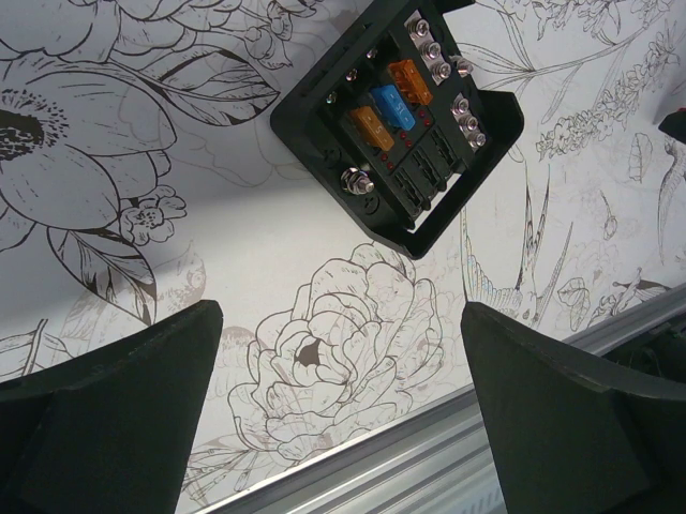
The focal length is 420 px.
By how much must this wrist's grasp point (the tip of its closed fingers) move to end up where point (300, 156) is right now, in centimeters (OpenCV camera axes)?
(-1.1, -6.0, 2.3)

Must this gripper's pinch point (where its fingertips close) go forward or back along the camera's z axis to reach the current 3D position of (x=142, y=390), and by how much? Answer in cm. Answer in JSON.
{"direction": "back", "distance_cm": 5.5}

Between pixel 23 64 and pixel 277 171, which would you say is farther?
pixel 277 171

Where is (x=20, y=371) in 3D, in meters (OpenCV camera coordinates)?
(-0.116, 0.040, 0.149)

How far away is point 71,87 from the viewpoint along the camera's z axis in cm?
13.1

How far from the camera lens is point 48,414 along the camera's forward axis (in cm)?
6.5

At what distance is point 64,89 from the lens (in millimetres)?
131

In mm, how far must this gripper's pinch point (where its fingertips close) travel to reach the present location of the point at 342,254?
62

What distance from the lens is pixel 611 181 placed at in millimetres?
324

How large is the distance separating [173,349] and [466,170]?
0.508 ft

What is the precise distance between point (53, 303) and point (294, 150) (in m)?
0.105

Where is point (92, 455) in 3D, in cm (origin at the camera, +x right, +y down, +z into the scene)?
(-4.6, 3.6, 7.7)

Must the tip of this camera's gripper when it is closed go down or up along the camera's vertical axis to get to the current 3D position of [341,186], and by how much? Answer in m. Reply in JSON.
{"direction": "up", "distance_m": 0.049}

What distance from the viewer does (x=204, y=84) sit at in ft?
0.496

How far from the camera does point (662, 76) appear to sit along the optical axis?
314mm

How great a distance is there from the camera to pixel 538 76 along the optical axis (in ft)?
0.795

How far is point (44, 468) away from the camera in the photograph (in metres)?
0.065

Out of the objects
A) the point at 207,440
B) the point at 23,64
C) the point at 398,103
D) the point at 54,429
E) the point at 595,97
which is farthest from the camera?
the point at 595,97

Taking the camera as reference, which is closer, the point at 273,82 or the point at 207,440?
the point at 273,82

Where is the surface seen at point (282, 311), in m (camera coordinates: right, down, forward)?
(-0.029, 0.025, 0.200)

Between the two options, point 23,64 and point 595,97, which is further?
point 595,97

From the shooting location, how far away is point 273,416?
21.8 centimetres

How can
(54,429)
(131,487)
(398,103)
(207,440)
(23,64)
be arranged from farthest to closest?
(207,440) > (398,103) > (23,64) > (131,487) > (54,429)

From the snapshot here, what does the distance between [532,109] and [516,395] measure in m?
0.203

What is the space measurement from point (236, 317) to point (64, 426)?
119 millimetres

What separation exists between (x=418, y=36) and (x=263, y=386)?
0.562ft

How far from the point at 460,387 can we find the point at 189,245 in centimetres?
22.2
